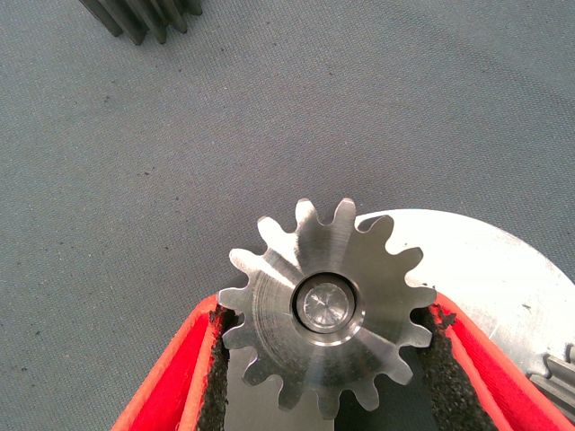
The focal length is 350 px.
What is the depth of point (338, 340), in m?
0.08
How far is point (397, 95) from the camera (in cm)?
11.9
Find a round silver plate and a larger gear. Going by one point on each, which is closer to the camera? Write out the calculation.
Round silver plate: at (503, 269), depth ≈ 11.0 cm
Larger gear: at (327, 310), depth ≈ 7.7 cm
Depths: 7.7 < 11.0
Answer: larger gear
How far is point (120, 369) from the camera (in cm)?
11.5
